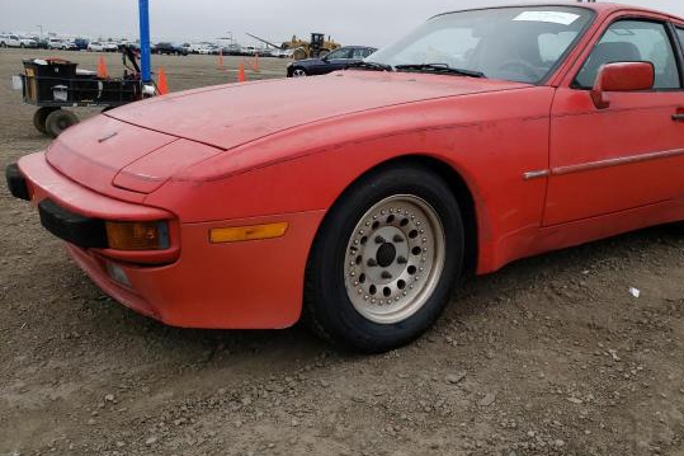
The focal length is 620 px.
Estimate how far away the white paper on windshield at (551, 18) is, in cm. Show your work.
Edge pixels: (518, 14), (576, 19)
Real size ~ 30.7 cm
Size in pixels = sqrt((576 - 518)**2 + (19 - 14)**2) = 58 px
Depth = focal length * real size / size in pixels = 620 * 30.7 / 58 = 328.2 cm
